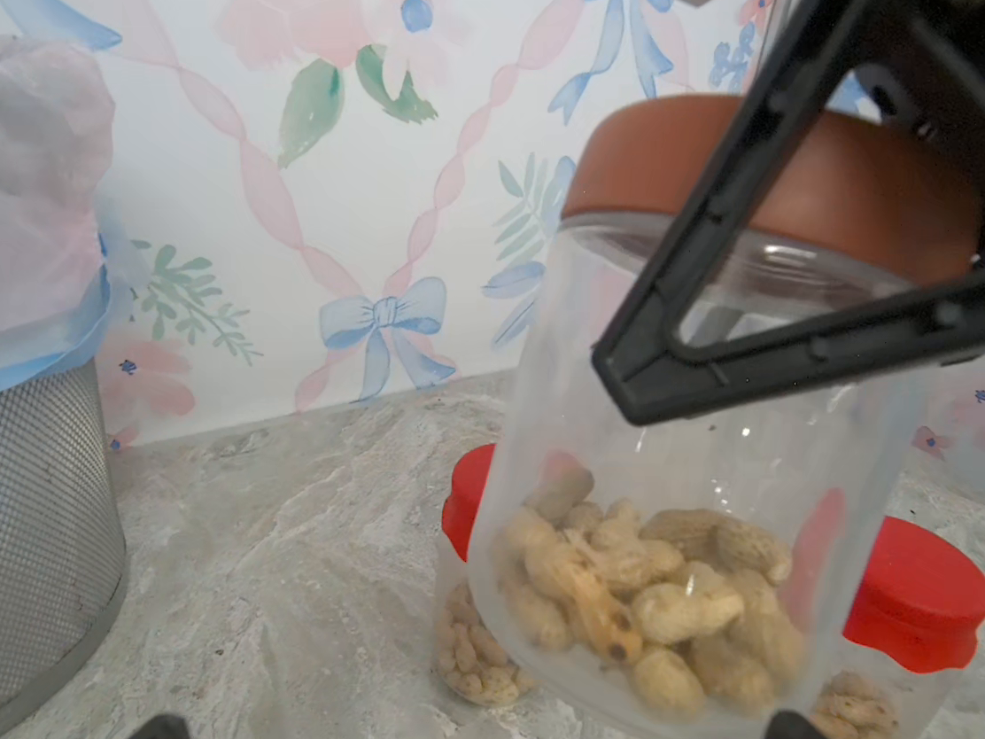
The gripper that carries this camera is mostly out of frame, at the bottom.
Q1. How far must the fingertips go to be at the brown lid, in cm? Reply in plain English.
A1. Something like 10.4 cm.

Q2. At what distance from the camera does the jar at (925, 597) appear, in cm? Reply in plain English.
A2. Roughly 25.5 cm.

Q3. Looking at the image, does the jar at (925, 597) sit to the right of the end effector?
A3. yes

